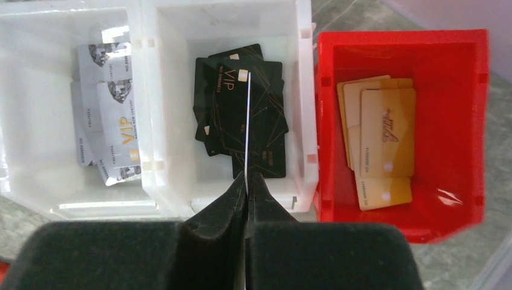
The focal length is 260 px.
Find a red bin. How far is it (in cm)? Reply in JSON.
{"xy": [441, 57], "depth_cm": 21.6}
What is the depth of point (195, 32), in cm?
23.8
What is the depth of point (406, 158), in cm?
25.9
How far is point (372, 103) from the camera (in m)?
0.26
